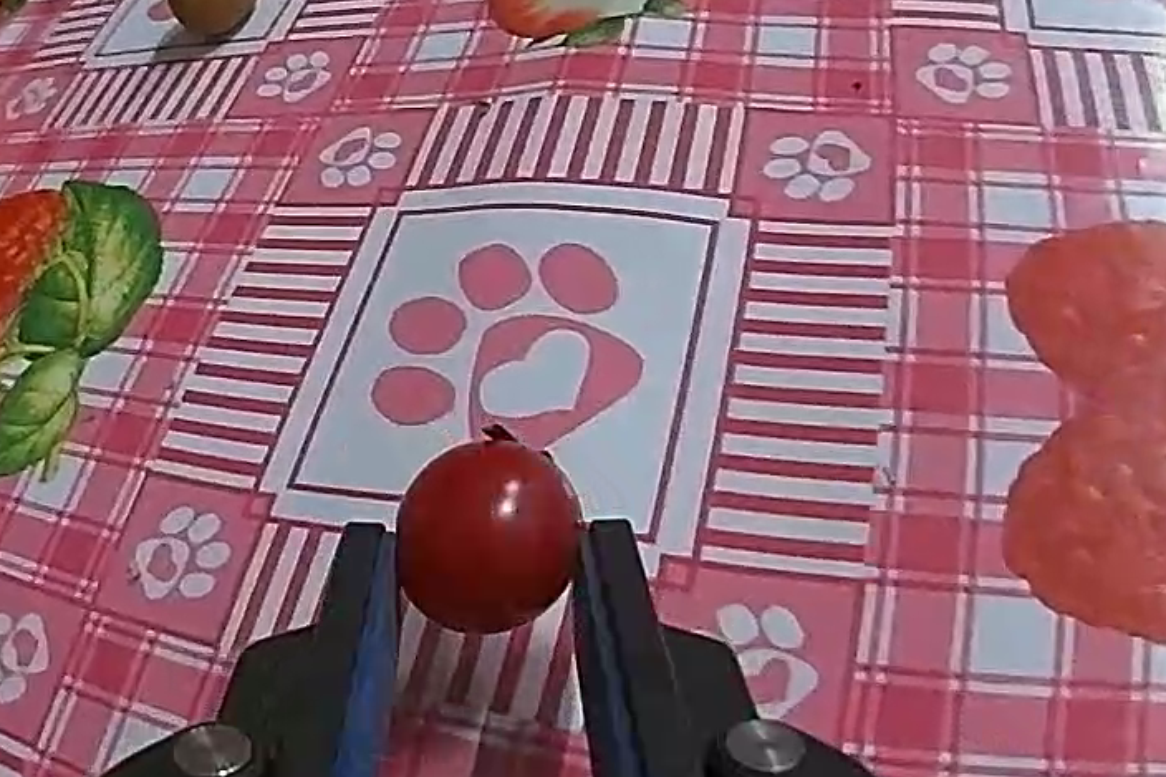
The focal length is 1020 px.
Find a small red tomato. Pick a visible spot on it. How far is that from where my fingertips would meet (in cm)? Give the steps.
Where the fingertips would meet: pixel (487, 582), depth ≈ 12.9 cm
Small red tomato: pixel (491, 511), depth ≈ 11.1 cm
Forward = object depth − fingertip depth = 11.1 − 12.9 = -1.8 cm
Right of the fingertips ≈ 0.0 cm
Down from the fingertips ≈ -1.3 cm
Straight-line distance = √(forward² + right² + down²) = √((-1.8)² + 0.0² + (-1.3)²) = 2.2 cm
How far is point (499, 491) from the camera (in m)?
0.112
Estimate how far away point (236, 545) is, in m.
0.168
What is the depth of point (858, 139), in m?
0.184
